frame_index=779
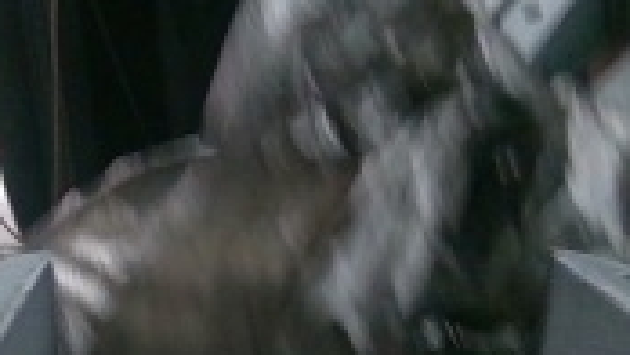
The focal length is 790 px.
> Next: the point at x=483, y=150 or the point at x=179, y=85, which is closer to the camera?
The point at x=483, y=150.
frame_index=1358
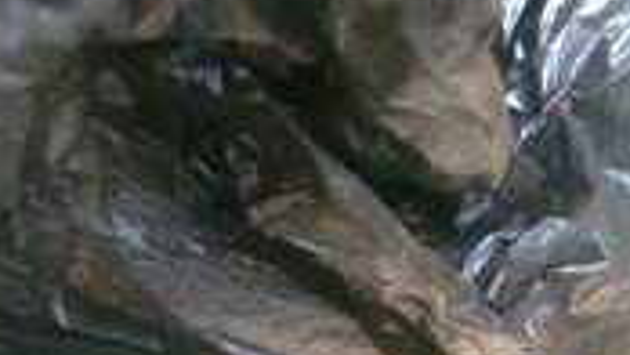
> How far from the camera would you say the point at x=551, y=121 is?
~13.3 cm.
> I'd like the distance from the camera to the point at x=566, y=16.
~14.3 cm.
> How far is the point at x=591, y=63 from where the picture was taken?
~13.9 cm.
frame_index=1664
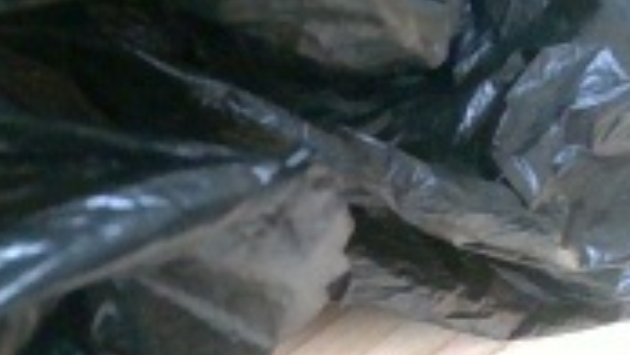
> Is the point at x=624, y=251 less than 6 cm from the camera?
No.
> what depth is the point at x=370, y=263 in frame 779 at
~11.1 cm.
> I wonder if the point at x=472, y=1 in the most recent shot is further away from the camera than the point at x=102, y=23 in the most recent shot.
Yes.
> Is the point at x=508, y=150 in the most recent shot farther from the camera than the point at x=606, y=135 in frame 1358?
No.
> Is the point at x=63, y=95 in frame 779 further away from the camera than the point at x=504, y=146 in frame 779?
Yes.
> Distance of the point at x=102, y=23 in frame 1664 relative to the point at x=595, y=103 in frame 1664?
~6.3 cm.
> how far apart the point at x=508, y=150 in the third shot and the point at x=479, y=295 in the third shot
~3.5 cm.
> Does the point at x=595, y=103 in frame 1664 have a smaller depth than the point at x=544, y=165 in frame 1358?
Yes.
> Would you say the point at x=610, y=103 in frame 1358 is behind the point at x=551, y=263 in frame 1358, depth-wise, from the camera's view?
Yes.
